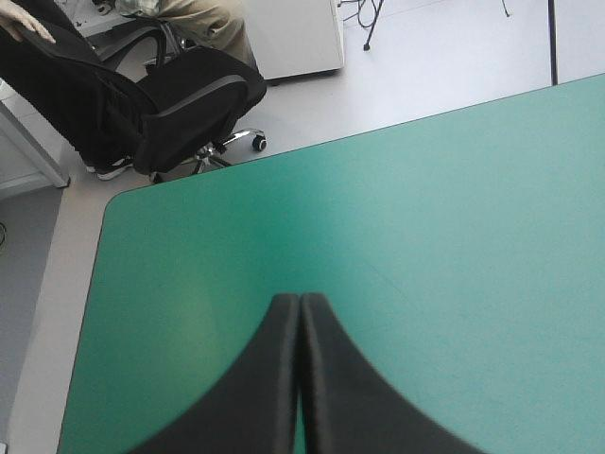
Prompt: Depth to the spot at column 511, row 325, please. In feet, please. Digits only.
Response: 1.6

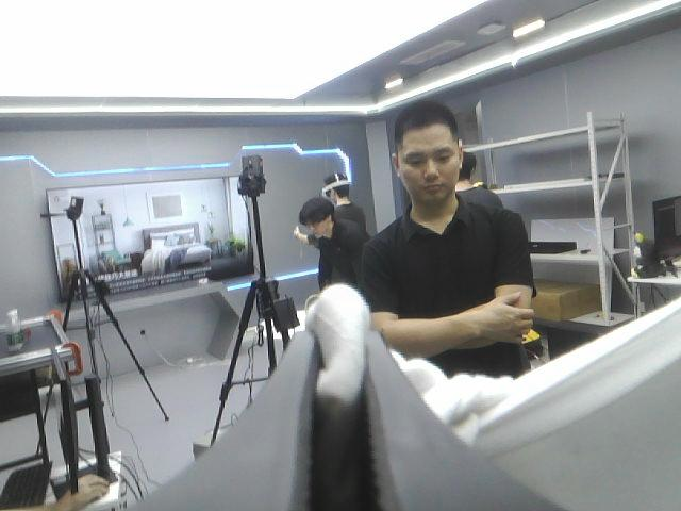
Prompt: Depth to the spot at column 649, row 159, please. In feet, please. Digits only.
Response: 14.4

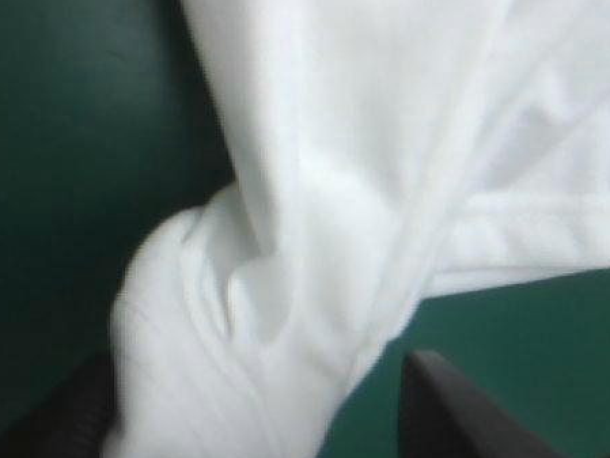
Prompt: Depth to the spot at column 68, row 34, please. In feet, please. Digits only.
Response: 0.4

